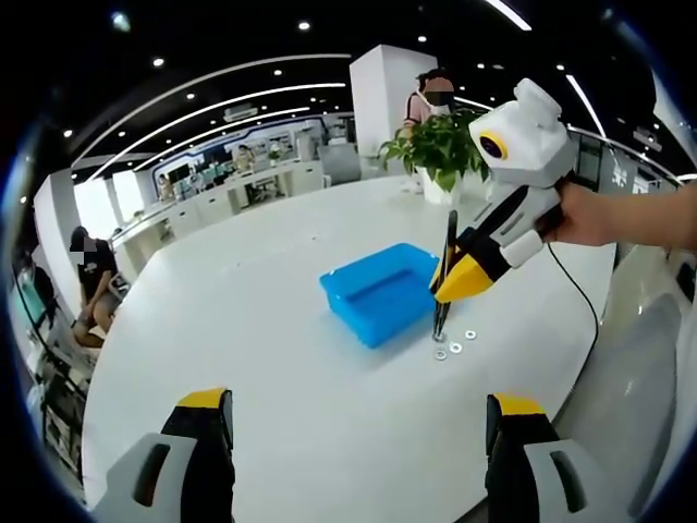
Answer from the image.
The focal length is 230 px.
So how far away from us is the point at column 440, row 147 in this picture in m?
About 0.534 m.
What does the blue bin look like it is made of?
Plastic
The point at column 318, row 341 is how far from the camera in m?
About 0.301 m.
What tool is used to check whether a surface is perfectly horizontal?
A spirit level
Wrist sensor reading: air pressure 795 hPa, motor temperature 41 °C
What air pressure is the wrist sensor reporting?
The wrist sensor reports an air pressure of 795 hPa.
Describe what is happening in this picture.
In an office, a hand holds a white, black and yellow gripper device over a white table, with its tips near some small metal rings beside a blue bin.
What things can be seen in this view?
There is a white table, a blue bin, small metal rings, a leafy green plant, a handheld gripper, chairs and some people.
